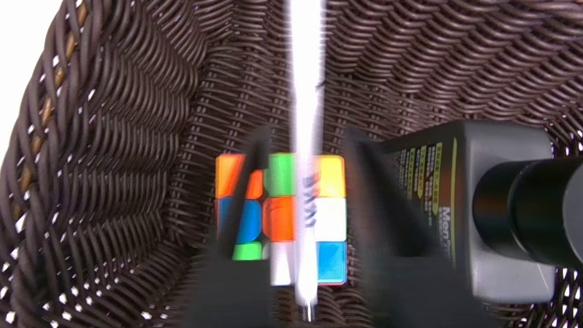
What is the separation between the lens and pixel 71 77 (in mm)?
130

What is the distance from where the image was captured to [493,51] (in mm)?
197

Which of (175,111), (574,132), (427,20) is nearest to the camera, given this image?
(427,20)

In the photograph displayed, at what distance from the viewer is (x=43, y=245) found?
132 mm

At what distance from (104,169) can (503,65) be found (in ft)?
0.67

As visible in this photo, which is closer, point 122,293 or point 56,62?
point 56,62

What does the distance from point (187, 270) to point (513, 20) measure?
0.20 metres

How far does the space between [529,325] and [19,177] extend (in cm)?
27.5

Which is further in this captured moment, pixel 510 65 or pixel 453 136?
pixel 510 65

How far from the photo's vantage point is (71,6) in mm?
130

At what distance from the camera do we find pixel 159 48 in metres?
0.18

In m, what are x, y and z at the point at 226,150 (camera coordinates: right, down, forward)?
(-0.038, -0.008, 0.226)

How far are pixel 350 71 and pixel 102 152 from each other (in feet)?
0.49

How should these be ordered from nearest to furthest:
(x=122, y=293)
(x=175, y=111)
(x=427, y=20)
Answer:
(x=122, y=293) < (x=427, y=20) < (x=175, y=111)

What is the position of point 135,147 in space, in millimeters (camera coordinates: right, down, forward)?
(-74, -8, 182)

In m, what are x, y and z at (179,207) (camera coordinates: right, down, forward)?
(-0.064, 0.025, 0.221)

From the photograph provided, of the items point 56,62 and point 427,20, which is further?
point 427,20

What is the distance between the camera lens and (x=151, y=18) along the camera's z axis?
0.544 feet

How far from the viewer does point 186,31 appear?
198 mm

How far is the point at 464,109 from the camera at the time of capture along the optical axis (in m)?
0.25

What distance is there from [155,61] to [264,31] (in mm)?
71

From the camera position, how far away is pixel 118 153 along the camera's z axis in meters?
0.17

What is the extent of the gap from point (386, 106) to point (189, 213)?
136 millimetres
